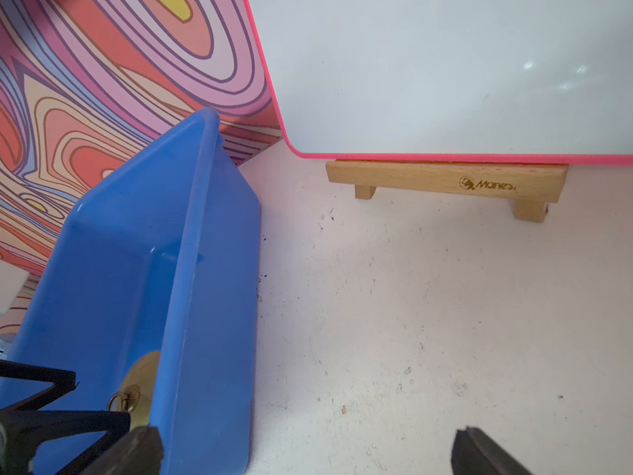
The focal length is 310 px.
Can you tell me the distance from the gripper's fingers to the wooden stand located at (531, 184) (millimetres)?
213 mm

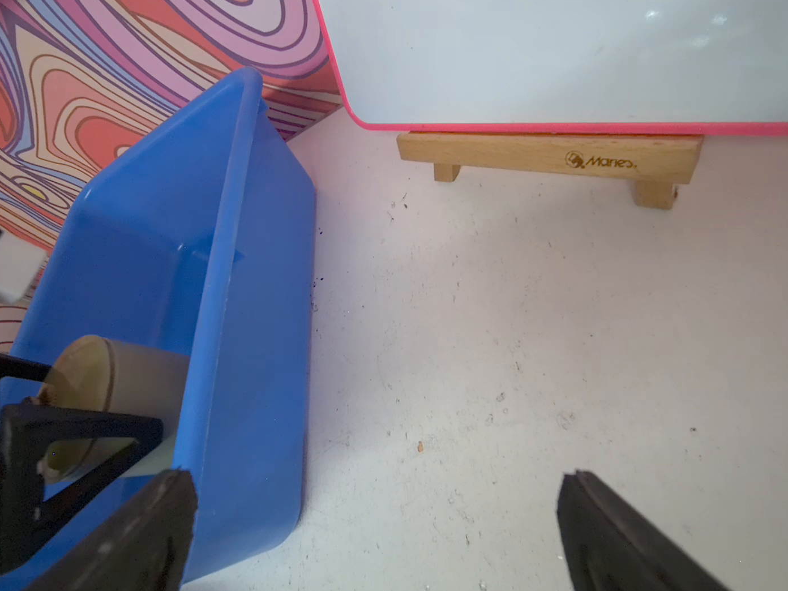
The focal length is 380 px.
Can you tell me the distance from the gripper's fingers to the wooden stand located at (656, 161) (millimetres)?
211 mm

